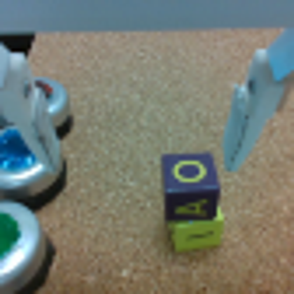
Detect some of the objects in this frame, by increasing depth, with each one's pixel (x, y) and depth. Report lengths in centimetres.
1. silver round container: [22, 260]; 23.8 cm
2. yellow-green letter block: [187, 236]; 26.4 cm
3. silver round container: [33, 180]; 28.7 cm
4. silver round container: [61, 103]; 34.9 cm

